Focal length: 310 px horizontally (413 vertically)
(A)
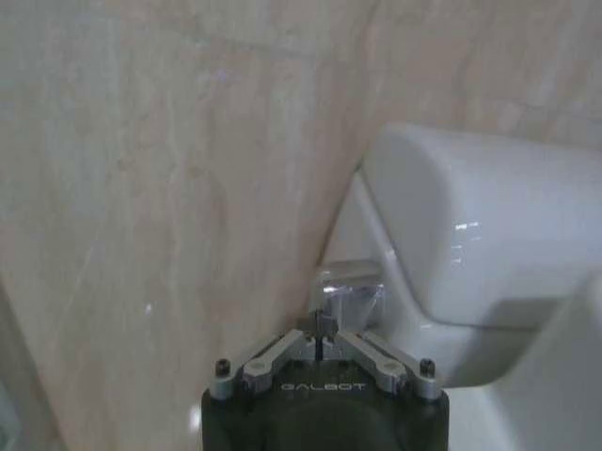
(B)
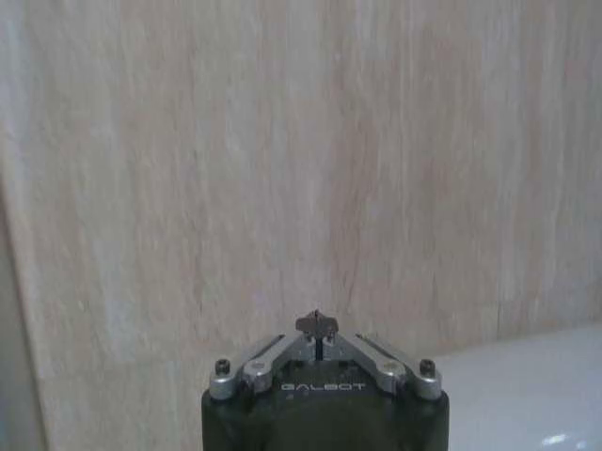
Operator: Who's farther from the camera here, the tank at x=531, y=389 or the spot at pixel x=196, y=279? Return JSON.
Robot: {"estimate": "spot at pixel x=196, y=279"}
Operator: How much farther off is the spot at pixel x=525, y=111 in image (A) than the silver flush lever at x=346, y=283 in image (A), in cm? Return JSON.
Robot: {"estimate_cm": 12.2}
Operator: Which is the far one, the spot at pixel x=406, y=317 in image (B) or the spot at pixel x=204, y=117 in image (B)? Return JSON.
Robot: {"estimate": "spot at pixel x=406, y=317 in image (B)"}
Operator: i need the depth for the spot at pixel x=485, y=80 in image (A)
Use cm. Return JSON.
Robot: {"estimate_cm": 33.3}
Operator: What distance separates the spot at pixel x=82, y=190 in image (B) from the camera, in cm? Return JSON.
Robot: {"estimate_cm": 31.8}
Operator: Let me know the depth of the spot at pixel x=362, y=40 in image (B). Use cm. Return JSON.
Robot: {"estimate_cm": 34.4}
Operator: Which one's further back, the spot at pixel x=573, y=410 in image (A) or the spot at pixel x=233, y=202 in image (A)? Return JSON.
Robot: {"estimate": "spot at pixel x=233, y=202 in image (A)"}
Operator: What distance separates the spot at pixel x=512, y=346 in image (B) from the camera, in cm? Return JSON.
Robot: {"estimate_cm": 36.1}
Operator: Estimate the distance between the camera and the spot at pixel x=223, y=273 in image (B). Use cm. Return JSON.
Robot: {"estimate_cm": 35.7}
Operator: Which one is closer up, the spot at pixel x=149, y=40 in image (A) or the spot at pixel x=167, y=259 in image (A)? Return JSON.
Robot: {"estimate": "spot at pixel x=149, y=40 in image (A)"}
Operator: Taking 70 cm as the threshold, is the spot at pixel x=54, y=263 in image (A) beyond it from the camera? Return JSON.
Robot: {"estimate": false}
